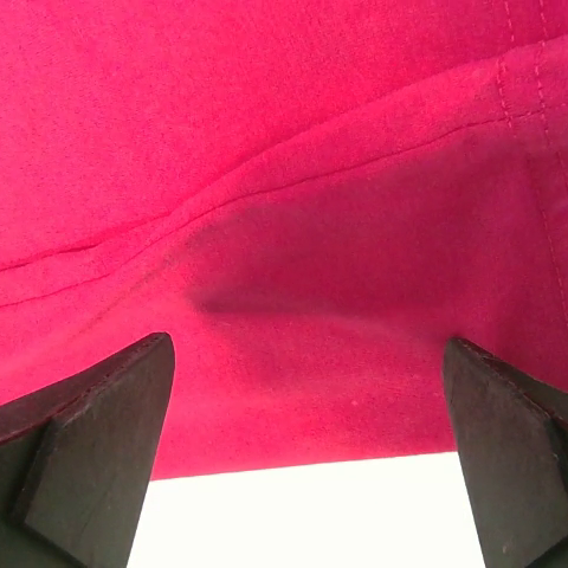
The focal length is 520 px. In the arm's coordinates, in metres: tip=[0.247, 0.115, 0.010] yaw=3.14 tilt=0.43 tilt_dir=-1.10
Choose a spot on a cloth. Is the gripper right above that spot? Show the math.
Cloth: at (311, 184)
Where the gripper would land: (312, 331)
Offset right in the picture ≈ 0.001 m
Offset up in the picture ≈ 0.048 m
Picture right, in the arm's axes = (cos(yaw), sin(yaw)) = (cos(3.14), sin(3.14)) = (-1.000, 0.002)
Picture up, in the arm's axes = (-sin(yaw), cos(yaw)) = (-0.002, -1.000)
Move = offset right × picture right + offset up × picture up = 0.001 × (-1.000, 0.002) + 0.048 × (-0.002, -1.000) = (-0.001, -0.048) m
Goal = tip + move = (0.247, 0.115) + (-0.001, -0.048) = (0.246, 0.067) m
Distance to move = √((-0.001)² + (-0.048)²) = 0.048 m
Lined up (within 0.02 m)? 0.048 ≥ 0.02, so no
